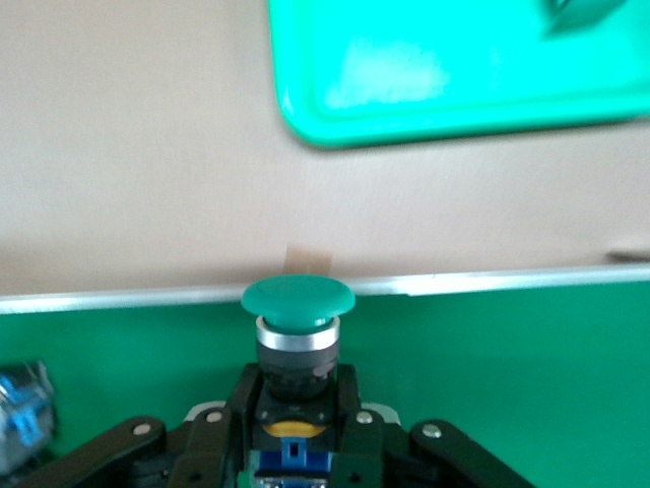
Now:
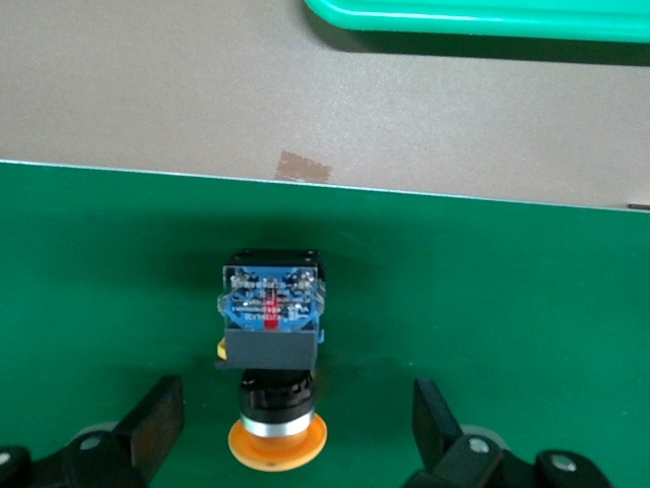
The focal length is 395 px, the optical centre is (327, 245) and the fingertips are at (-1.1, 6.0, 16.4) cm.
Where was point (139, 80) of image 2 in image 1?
[158, 203]
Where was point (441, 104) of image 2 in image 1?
[424, 189]
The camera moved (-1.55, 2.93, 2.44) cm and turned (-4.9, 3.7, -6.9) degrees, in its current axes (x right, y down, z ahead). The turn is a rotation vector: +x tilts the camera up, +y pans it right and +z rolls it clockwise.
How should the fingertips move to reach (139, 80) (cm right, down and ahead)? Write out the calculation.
Same point in image 1: (158, 203)
Lens distortion: small
Corrected for the turn = (158, 203) rotated by (4.9, -3.7, 6.9) degrees = (133, 144)
Shift in y = 144 - 80 = 64 px
Pixels from centre = 144 - 245 = -101 px
Depth = (focal length * move down - pixels from centre * move ahead) / shift = (395 * 2.93 - (-101) * 2.44) / 64 = (1157.35 - (-246.44)) / 64 = 1403.79 / 64 = 21.9 cm
Right of the camera ≈ -10.6 cm
Down from the camera ≈ -9.3 cm
Offset = (right, down, depth) - fingertips = (-10.6, -9.3, 21.9) - (-1.1, 6.0, 16.4) = (-9.5, -15.3, 5.5) cm
Between the fingers? no
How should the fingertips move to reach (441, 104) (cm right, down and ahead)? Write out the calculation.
Same point in image 1: (424, 189)
Lens distortion: small
Corrected for the turn = (424, 189) rotated by (4.9, -3.7, 6.9) degrees = (407, 166)
Shift in y = 166 - 104 = 62 px
Pixels from centre = 166 - 245 = -79 px
Depth = (focal length * move down - pixels from centre * move ahead) / shift = (395 * 2.93 - (-79) * 2.44) / 62 = (1157.35 - (-192.76)) / 62 = 1350.11 / 62 = 21.8 cm
Right of the camera = (x - centre x) * depth / focal length = (441 - 327) * 21.8 / 395 = 6.3 cm
Down from the camera = (y - centre y) * depth / focal length = (104 - 245) * 21.8 / 395 = -7.8 cm
Offset = (right, down, depth) - fingertips = (6.3, -7.8, 21.8) - (-1.1, 6.0, 16.4) = (7.4, -13.8, 5.4) cm
Between the fingers? no
